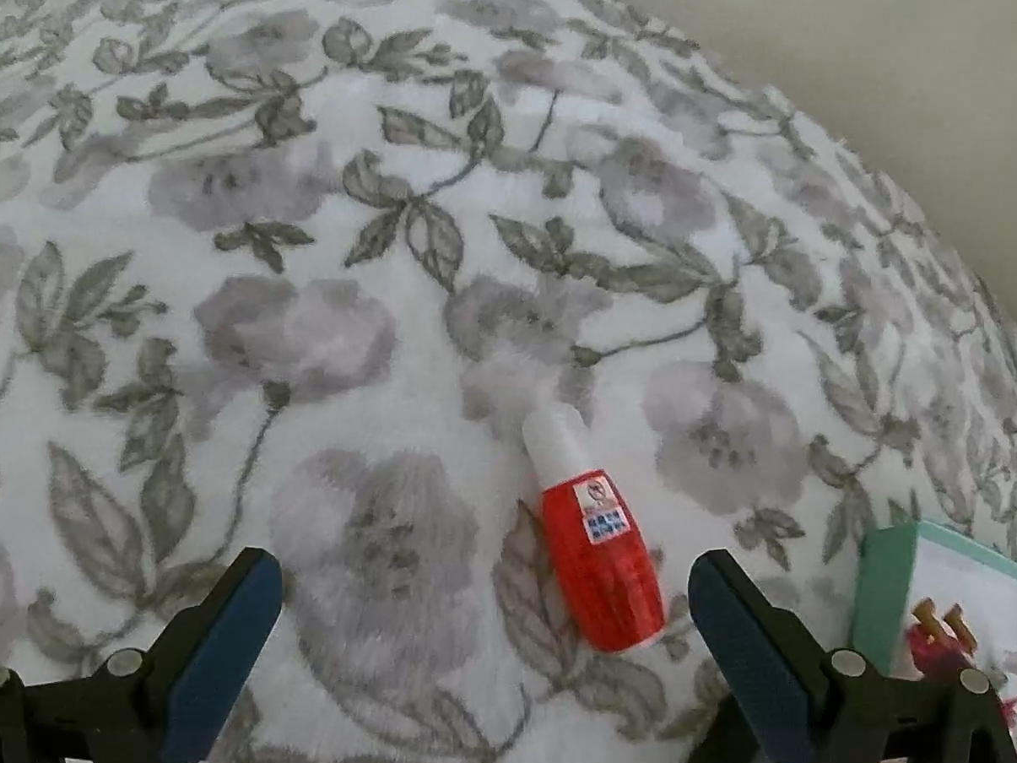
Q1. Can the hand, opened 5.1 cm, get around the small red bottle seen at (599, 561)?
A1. Yes.

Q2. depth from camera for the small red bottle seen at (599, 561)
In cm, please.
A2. Its depth is about 13.6 cm.

